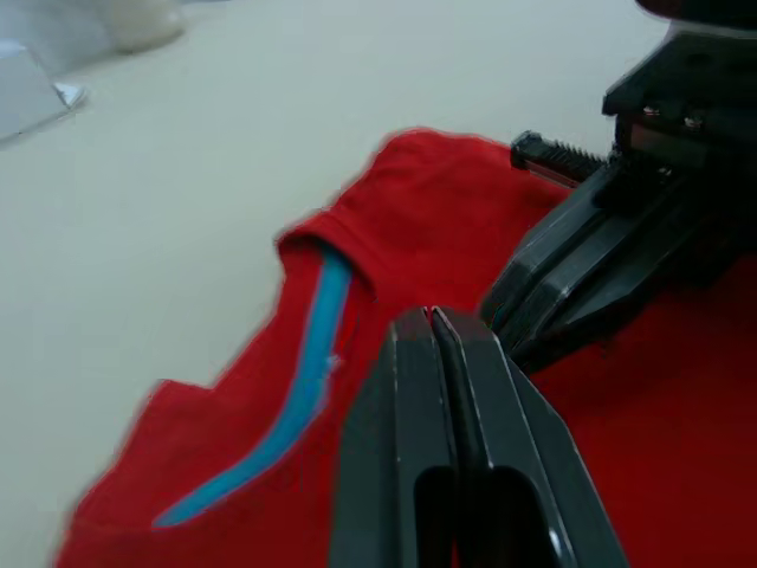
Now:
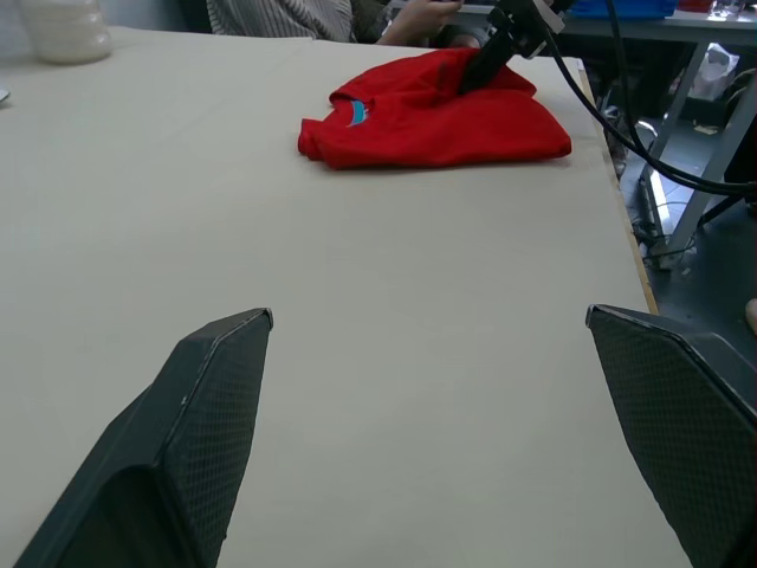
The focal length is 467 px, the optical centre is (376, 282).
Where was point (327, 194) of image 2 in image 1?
hidden
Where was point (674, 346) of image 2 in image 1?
on the gripper
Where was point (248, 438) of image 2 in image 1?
on the gripper
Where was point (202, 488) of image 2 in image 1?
on the gripper
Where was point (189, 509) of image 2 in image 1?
on the gripper
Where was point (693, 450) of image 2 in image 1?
on the gripper
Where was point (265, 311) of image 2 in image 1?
on the gripper
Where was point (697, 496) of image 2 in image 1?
on the gripper
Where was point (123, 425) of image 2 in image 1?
on the gripper
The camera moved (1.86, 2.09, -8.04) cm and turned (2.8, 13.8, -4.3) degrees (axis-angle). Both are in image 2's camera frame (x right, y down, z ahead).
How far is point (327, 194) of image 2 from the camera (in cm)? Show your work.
Same point in image 1: hidden, so can't triangulate
Depth by eye ≈ 34.6 cm
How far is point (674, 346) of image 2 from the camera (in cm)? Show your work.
Same point in image 1: it moves with the camera, so can't triangulate
Depth by eye ≈ 7.2 cm
